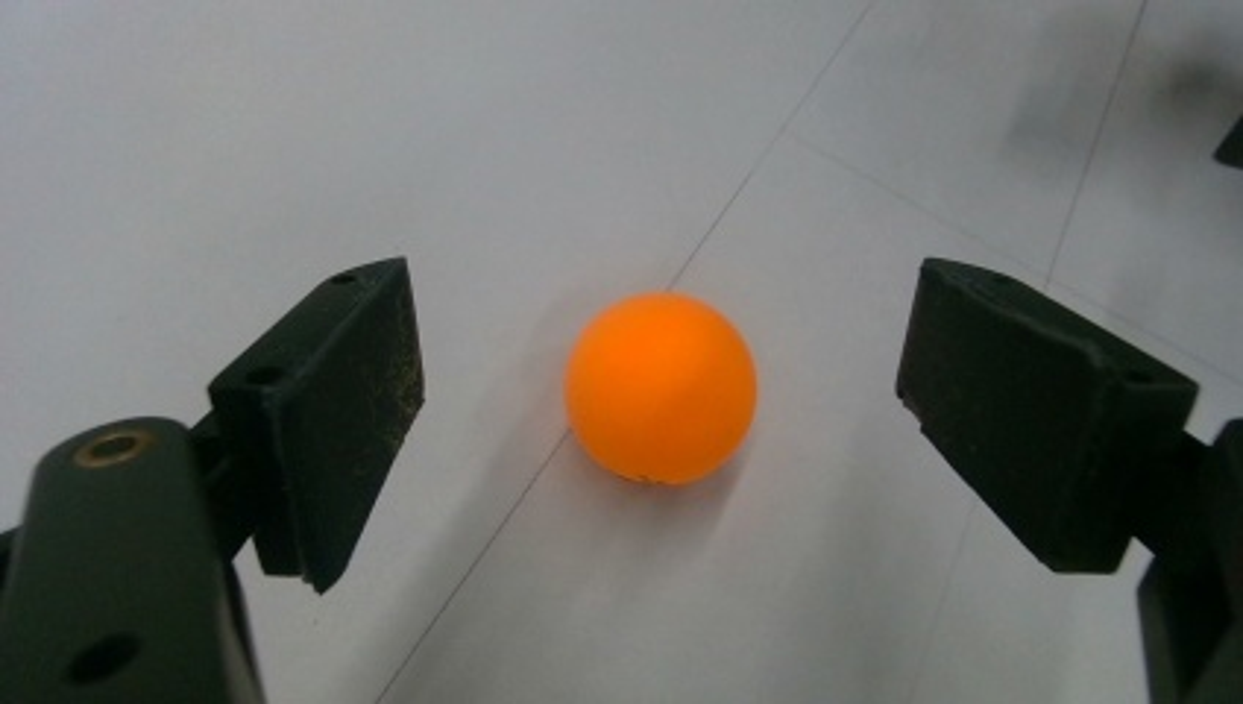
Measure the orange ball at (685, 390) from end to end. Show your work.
Real span ≈ 3.7 cm
Edge pixels: (565, 380), (755, 397)
Apparent span = √((755 − 565)² + (397 − 380)²) = 191 px
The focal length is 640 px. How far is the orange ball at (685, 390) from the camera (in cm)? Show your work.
Depth = focal length × real span / apparent span = 640 × 3.7 / 191 = 12.4 cm
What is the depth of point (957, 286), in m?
0.093
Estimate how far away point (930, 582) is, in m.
0.144
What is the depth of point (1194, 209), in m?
0.213
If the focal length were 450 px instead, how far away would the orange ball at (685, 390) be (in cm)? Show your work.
Depth = focal length × real span / apparent span = 450 × 3.7 / 191 = 8.7 cm
